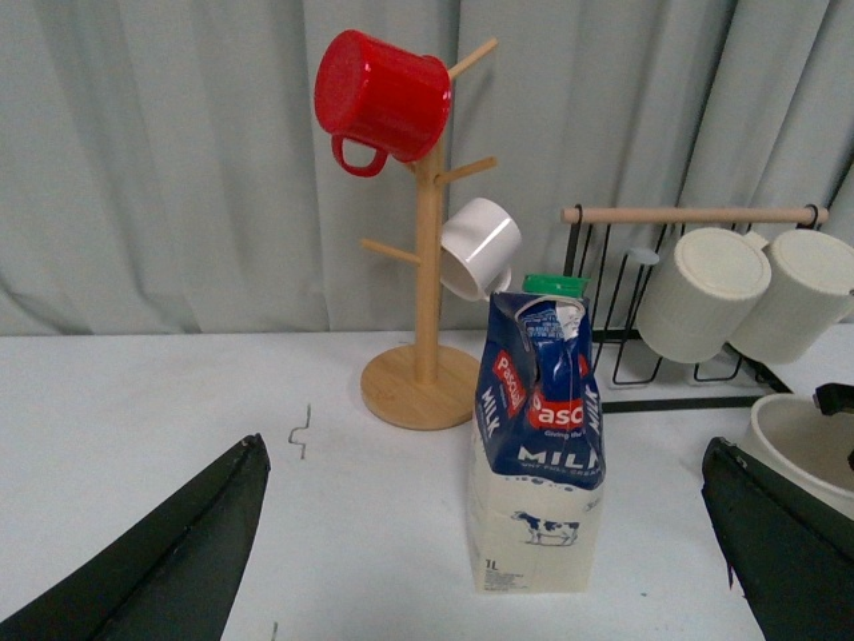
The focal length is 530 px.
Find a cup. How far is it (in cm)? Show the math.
Position in the image: (380, 94)
Edge pixels: (315, 89), (441, 131)
Apparent span = √((441 - 315)² + (131 - 89)²) = 133 px
Physical span ≈ 8.9 cm
Depth = focal length · physical span / apparent span = 530 · 8.9 / 133 = 35.5 cm
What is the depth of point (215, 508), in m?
0.079
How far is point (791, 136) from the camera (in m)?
0.493
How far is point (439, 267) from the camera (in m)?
0.453
